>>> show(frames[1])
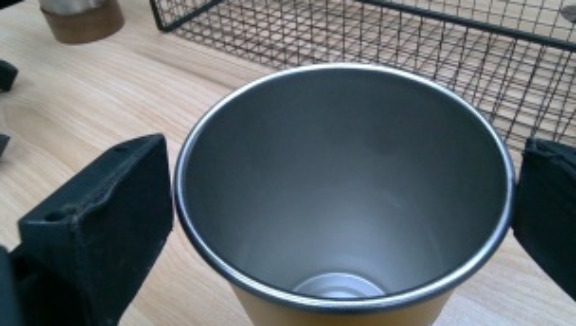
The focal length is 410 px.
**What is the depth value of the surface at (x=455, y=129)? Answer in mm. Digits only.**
105

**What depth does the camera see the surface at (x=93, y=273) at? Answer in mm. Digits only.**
66

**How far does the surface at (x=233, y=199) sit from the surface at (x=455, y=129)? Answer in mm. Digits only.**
65

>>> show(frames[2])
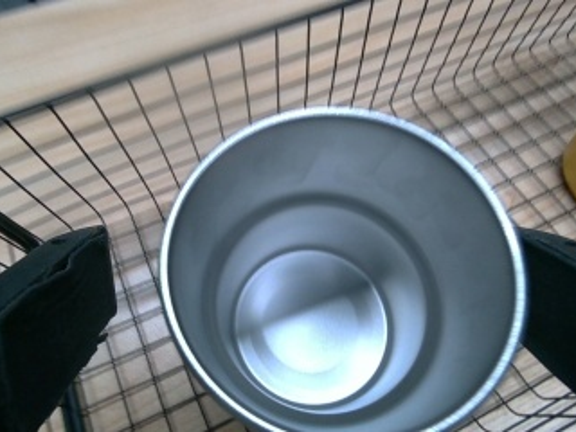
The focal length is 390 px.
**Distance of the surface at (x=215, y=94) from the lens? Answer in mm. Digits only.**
214

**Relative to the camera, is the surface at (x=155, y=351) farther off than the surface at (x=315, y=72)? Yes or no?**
no

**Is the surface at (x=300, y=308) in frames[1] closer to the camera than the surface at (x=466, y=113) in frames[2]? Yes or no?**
yes

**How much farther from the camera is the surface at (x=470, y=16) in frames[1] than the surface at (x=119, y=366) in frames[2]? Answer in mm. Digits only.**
230

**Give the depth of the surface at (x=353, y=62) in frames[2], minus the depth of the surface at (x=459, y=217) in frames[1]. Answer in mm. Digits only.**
118

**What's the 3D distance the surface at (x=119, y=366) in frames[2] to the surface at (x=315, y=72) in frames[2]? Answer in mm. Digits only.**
178

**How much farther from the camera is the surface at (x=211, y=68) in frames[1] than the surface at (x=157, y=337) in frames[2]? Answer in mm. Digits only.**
192

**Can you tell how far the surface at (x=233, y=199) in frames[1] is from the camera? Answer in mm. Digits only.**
122

